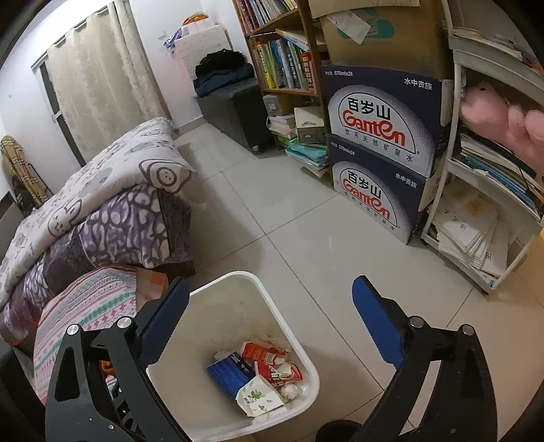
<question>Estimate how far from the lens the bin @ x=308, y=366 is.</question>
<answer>19.0 cm.</answer>
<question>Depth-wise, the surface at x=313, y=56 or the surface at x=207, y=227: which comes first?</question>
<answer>The surface at x=313, y=56.</answer>
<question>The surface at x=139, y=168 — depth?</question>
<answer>44.6 cm.</answer>
